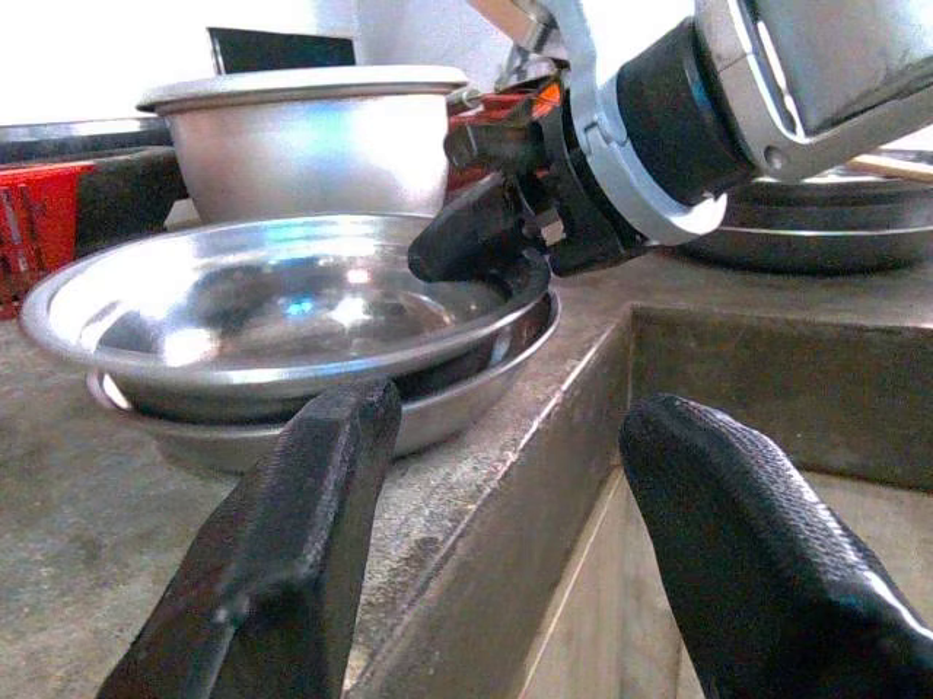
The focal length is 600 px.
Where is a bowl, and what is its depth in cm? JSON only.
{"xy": [215, 324], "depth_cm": 22.6}
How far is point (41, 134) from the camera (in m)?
0.556
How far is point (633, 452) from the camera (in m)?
0.100
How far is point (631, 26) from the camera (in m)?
0.175
